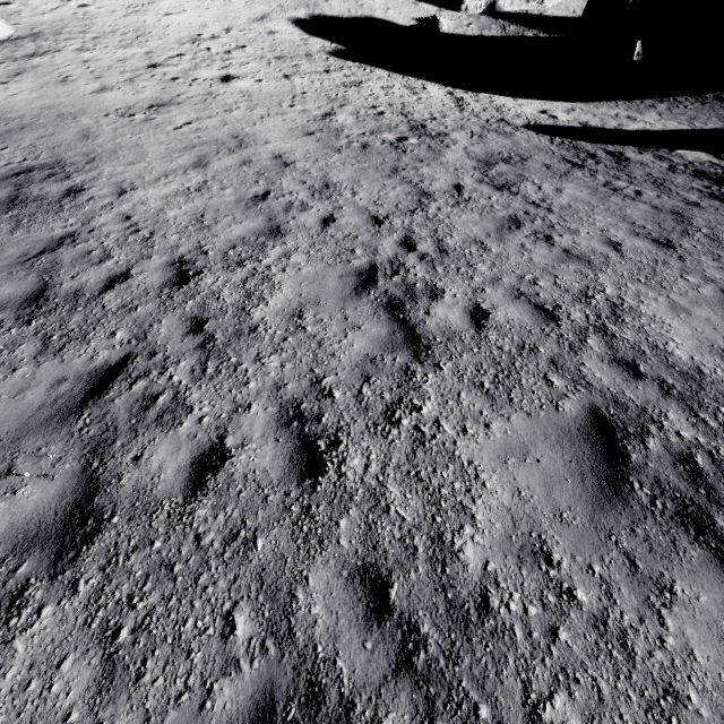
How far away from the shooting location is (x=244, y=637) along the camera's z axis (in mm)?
2666

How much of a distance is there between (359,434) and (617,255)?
21.1 feet

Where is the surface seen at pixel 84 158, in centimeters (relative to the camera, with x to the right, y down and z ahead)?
(-722, -528, 941)

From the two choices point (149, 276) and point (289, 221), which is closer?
point (149, 276)

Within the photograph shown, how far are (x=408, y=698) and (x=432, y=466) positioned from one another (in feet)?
5.73

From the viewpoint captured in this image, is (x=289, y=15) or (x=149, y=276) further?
(x=289, y=15)

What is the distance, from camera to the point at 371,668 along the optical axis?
8.28ft

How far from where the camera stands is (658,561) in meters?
2.99

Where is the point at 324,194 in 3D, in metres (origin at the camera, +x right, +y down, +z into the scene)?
(-0.92, -4.09, 8.81)

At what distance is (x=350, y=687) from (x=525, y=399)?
3.22 meters

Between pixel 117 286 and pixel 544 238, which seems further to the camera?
pixel 544 238

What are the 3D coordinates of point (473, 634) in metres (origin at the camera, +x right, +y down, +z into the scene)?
(0.81, 1.99, 2.64)

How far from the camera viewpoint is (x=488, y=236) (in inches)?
292

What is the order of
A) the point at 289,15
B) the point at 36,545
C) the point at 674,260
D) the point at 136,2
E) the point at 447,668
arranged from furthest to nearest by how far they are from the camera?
the point at 289,15 > the point at 136,2 > the point at 674,260 > the point at 36,545 > the point at 447,668

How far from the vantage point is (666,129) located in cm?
1636

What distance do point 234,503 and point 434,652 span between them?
79.7 inches

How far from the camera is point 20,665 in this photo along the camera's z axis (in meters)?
2.58

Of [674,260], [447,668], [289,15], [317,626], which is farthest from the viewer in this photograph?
[289,15]

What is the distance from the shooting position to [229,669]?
2.54 m

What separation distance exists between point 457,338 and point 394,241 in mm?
3011

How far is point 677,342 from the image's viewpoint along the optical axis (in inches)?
196

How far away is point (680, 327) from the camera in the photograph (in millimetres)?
5227

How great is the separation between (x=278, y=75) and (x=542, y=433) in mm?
20469
